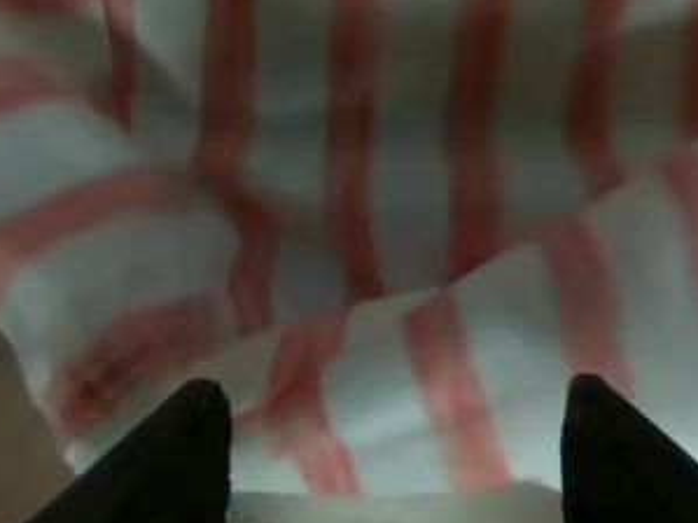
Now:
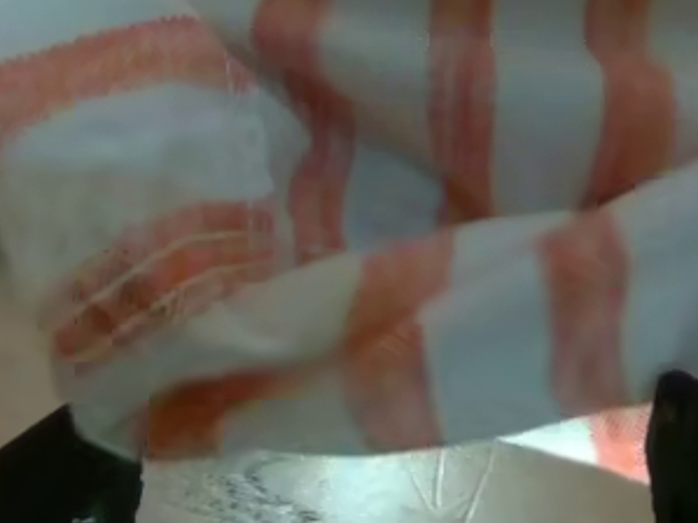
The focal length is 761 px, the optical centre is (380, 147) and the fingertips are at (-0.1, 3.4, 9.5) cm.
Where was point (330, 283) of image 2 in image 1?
[257, 355]
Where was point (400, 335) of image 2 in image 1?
[308, 392]
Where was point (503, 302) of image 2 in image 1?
[380, 364]
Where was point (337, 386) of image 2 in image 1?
[263, 433]
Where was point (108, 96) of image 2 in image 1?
[88, 231]
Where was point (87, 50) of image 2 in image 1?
[72, 198]
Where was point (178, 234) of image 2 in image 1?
[142, 328]
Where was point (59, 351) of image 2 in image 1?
[62, 417]
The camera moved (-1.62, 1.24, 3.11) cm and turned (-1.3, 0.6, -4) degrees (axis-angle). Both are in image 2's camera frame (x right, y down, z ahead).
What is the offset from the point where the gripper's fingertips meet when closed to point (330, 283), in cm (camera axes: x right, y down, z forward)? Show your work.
Match in image 1: (257, 355)
Lens distortion: small
Corrected for the turn = (257, 355) rotated by (1.3, -0.6, 4) degrees = (236, 328)
Shift in x = 236 - 330 = -94 px
Pixels from centre = 236 - 380 = -144 px
Depth = (focal length × move right - pixels from centre × move ahead) / shift = (761 × (-1.62) - (-144) × 3.11) / (-94) = (-1232.82 - (-447.84)) / (-94) = -784.98 / (-94) = 8.4 cm
Right of the camera = (x - centre x) × depth / focal length = (330 - 380) × 8.4 / 761 = -0.6 cm
Down from the camera = (y - centre y) × depth / focal length = (283 - 147) × 8.4 / 761 = 1.5 cm
From the fingertips = (right, down, depth) - fingertips = (-0.6, 1.5, 8.4) - (-0.1, 3.4, 9.5) = (-0.5, -1.9, -1.1) cm
Would closing now pinch that exact spot? no
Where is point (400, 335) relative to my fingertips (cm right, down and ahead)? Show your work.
Match in image 1: (308, 392)
Lens distortion: small
Corrected for the turn = (308, 392) rotated by (1.3, -0.6, 4) degrees = (284, 368)
Shift in x = 284 - 400 = -116 px
Pixels from centre = 284 - 380 = -96 px
Depth = (focal length × move right - pixels from centre × move ahead) / shift = (761 × (-1.62) - (-96) × 3.11) / (-116) = (-1232.82 - (-298.56)) / (-116) = -934.26 / (-116) = 8.1 cm
Right of the camera = (x - centre x) × depth / focal length = (400 - 380) × 8.1 / 761 = 0.2 cm
Down from the camera = (y - centre y) × depth / focal length = (335 - 147) × 8.1 / 761 = 2.0 cm
From the fingertips = (right, down, depth) - fingertips = (0.2, 2.0, 8.1) - (-0.1, 3.4, 9.5) = (0.3, -1.4, -1.4) cm
Would closing now pinch that exact spot? no
